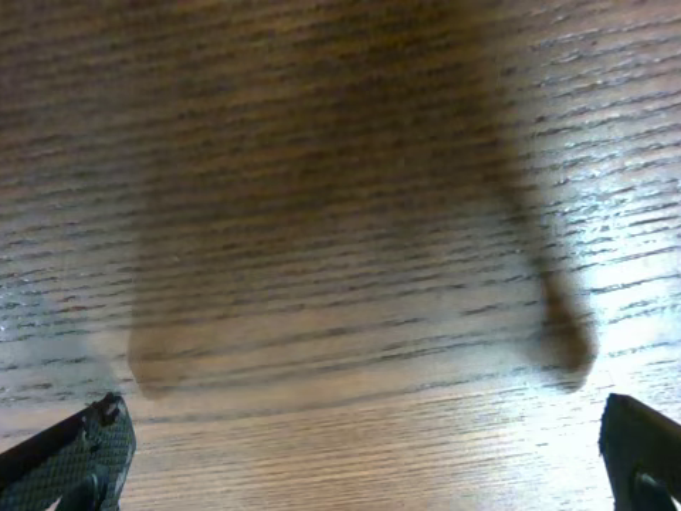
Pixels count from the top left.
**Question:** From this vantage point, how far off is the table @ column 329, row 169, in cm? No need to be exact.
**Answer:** 7cm.

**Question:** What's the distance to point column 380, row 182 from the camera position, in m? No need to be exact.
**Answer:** 0.08m, roughly.

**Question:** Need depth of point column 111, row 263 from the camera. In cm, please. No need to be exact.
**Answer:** The depth is 8cm.

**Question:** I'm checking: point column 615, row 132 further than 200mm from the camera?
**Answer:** No

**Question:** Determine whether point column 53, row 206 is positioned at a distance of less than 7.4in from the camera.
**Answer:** Yes

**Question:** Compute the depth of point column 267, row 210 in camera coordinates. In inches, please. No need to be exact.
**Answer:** It's roughly 3in from the lens.

